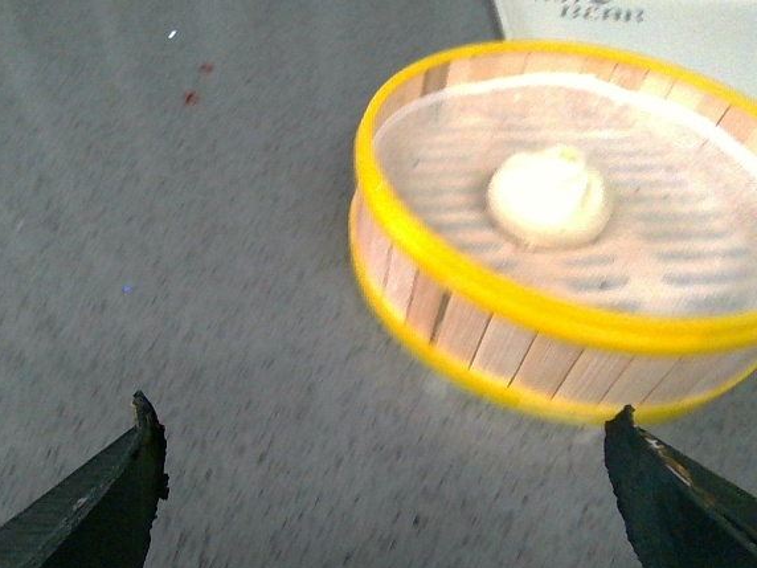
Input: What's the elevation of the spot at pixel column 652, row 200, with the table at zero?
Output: Measured up from the table, the spot at pixel column 652, row 200 is at 27 mm.
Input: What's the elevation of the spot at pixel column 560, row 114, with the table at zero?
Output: Relative to the table, the height of the spot at pixel column 560, row 114 is 31 mm.
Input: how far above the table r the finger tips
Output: To bring its tips level with the table, the hand must descend 110 mm.
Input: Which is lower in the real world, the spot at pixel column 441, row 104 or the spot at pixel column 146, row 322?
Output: Of the spot at pixel column 441, row 104 and the spot at pixel column 146, row 322, the spot at pixel column 146, row 322 is lower.
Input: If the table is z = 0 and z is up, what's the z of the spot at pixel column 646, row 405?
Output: Relative to the table, the height of the spot at pixel column 646, row 405 is 17 mm.
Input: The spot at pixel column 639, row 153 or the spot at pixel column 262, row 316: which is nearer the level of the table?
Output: The one that's lower is the spot at pixel column 262, row 316.
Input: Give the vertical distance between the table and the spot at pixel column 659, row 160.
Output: The spot at pixel column 659, row 160 is 27 mm above the table.
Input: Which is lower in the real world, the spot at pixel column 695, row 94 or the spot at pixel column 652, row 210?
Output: The one that's lower is the spot at pixel column 652, row 210.
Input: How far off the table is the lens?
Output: The lens's height over the table is 202 mm.
